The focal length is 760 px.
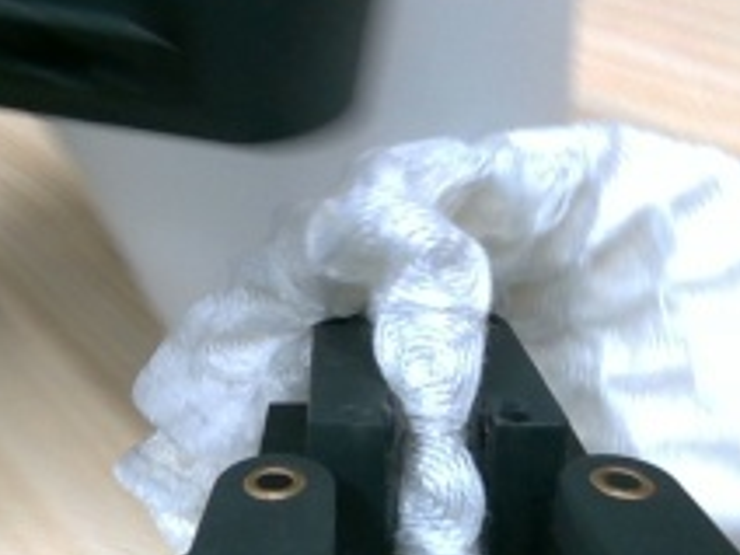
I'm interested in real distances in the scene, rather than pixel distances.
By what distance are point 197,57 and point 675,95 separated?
15.4 centimetres

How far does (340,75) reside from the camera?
0.231ft

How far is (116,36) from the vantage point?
61 mm

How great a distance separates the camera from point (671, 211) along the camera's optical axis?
11.7 cm

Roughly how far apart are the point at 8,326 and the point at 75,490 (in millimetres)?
51

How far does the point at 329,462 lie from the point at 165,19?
1.70 inches

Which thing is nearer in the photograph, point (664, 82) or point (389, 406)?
point (389, 406)

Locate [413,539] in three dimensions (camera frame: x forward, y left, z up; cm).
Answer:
(7.5, -0.4, -2.6)

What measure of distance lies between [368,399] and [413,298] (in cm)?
1.3

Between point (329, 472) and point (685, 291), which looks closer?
point (329, 472)

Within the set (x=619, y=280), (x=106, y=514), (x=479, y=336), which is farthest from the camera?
(x=106, y=514)

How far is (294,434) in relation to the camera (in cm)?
8.3

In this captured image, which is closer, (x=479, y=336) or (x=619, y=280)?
(x=479, y=336)

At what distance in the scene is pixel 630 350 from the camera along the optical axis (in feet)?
0.371

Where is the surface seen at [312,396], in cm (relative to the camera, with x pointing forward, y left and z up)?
(7.8, 0.6, -1.2)

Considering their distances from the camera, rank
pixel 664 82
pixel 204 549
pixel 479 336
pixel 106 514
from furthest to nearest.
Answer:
pixel 664 82
pixel 106 514
pixel 479 336
pixel 204 549

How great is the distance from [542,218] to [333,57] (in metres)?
0.042

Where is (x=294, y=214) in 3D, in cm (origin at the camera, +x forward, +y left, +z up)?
(9.0, 0.9, 0.7)

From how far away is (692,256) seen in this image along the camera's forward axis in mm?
118

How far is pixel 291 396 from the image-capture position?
95 mm

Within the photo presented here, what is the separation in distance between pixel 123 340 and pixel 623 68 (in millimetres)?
140

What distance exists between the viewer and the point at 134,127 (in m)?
0.069

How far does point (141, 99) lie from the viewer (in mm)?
67
